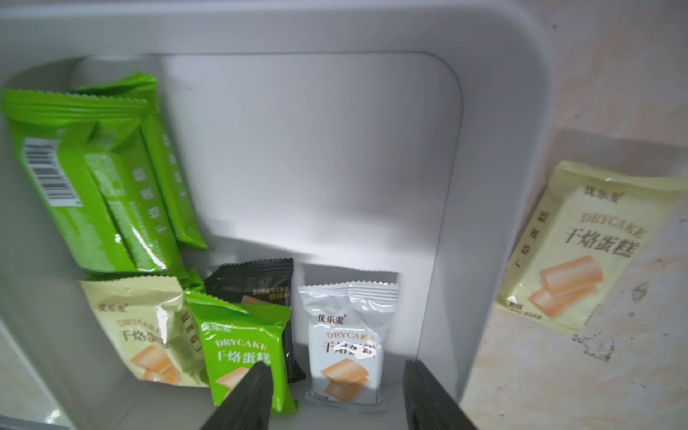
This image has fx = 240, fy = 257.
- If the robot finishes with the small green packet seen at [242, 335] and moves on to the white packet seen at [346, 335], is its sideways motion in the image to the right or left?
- Right
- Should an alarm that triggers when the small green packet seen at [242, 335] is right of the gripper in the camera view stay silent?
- Yes
